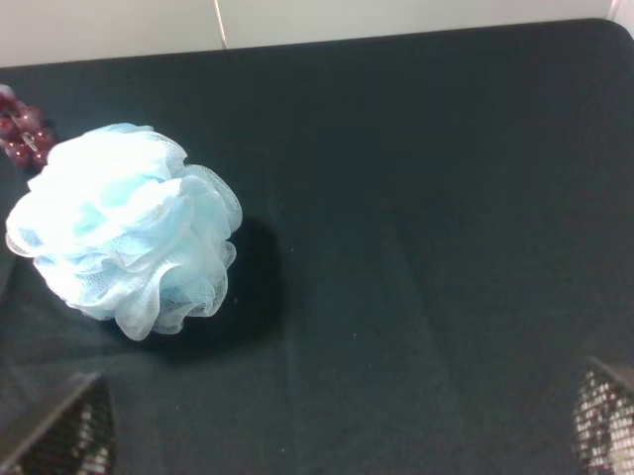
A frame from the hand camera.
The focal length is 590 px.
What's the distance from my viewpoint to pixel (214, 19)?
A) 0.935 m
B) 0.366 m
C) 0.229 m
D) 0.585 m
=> D
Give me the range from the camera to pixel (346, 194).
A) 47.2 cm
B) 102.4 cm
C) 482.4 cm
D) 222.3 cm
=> A
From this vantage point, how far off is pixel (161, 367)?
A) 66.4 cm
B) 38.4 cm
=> B
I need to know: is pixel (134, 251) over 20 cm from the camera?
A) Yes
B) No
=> A
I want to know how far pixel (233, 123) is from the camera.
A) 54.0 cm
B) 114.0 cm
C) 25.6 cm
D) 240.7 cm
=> A
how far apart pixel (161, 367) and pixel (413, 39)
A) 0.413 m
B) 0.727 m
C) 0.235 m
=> A
